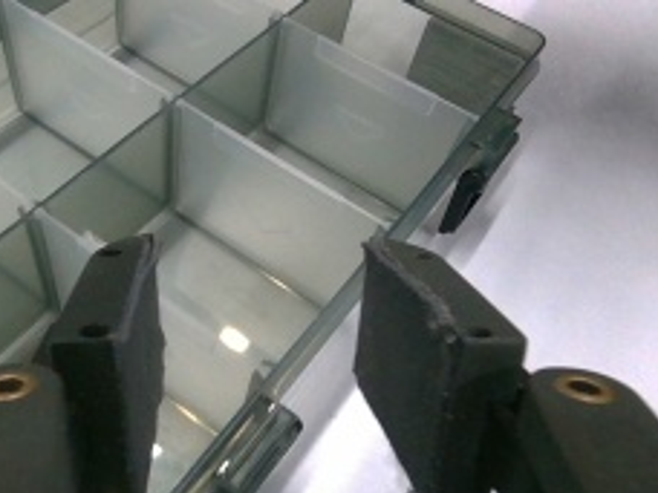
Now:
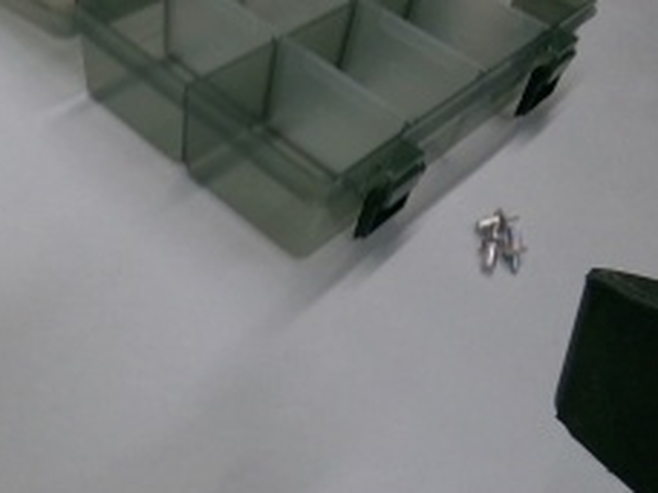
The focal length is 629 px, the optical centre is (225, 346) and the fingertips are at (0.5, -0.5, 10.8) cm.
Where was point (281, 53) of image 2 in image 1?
[41, 235]
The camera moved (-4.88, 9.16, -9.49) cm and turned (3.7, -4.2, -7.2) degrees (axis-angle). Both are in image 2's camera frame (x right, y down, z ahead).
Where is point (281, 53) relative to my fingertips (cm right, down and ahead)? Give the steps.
In image 1: (41, 235)
Lens distortion: small
With the camera's turn undone = (41, 235) rotated by (-3.7, 4.2, 7.2) degrees = (104, 259)
Disparity in y = 259 - 53 = 206 px
Pixels from centre = 259 - 346 = -87 px
Depth = (focal length * move down - pixels from centre * move ahead) / disparity = (629 * 9.16 - (-87) * (-9.49)) / 206 = (5761.64 - 825.63) / 206 = 4936.01 / 206 = 24.0 cm
Right of the camera = (x - centre x) * depth / focal length = (281 - 225) * 24.0 / 629 = 2.1 cm
Down from the camera = (y - centre y) * depth / focal length = (53 - 346) * 24.0 / 629 = -11.2 cm
From the fingertips = (right, down, depth) - fingertips = (2.1, -11.2, 24.0) - (0.5, -0.5, 10.8) = (1.6, -10.7, 13.2) cm
Between the fingers? no
